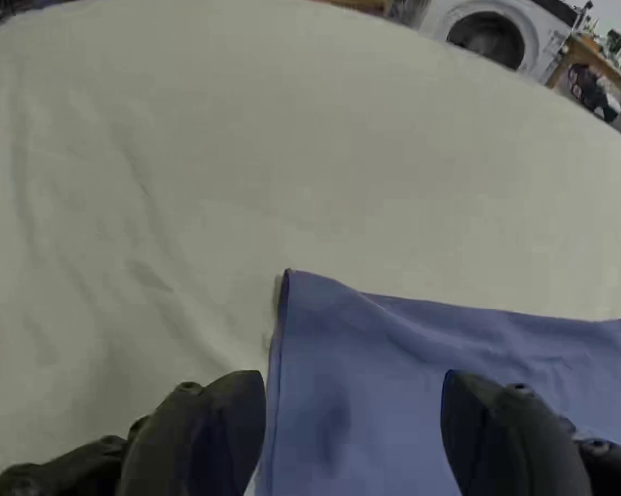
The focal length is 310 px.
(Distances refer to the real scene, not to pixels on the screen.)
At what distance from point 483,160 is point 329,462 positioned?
343 mm

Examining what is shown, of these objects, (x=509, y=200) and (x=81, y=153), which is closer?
(x=81, y=153)

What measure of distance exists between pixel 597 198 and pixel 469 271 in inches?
14.51

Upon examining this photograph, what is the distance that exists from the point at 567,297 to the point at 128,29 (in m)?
0.652

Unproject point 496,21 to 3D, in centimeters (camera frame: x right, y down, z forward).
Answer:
(70.0, -89.2, 84.7)

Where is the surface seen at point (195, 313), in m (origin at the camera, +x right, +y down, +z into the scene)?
(-0.068, 0.038, 0.175)

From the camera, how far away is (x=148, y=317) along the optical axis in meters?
0.168

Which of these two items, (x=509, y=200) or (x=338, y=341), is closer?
(x=338, y=341)

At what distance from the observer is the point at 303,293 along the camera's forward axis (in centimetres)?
19.5

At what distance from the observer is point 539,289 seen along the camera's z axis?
23.4 cm

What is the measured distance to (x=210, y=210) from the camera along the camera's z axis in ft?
0.698

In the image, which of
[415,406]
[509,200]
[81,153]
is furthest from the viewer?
[509,200]

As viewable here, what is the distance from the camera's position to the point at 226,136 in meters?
0.253

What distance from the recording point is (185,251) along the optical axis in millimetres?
193

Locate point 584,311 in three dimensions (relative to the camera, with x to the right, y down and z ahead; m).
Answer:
(0.275, 0.070, 0.230)

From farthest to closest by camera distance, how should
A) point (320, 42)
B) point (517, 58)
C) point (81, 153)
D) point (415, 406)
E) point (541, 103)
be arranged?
point (517, 58) > point (541, 103) > point (320, 42) > point (81, 153) > point (415, 406)

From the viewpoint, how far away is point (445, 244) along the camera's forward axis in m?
0.239

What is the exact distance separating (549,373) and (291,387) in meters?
0.186

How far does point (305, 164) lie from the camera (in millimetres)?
254

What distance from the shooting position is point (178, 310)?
0.173 metres

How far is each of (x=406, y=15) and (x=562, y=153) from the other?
3.622 feet

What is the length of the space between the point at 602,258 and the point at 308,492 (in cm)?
41.7

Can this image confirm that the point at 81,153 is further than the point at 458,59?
No
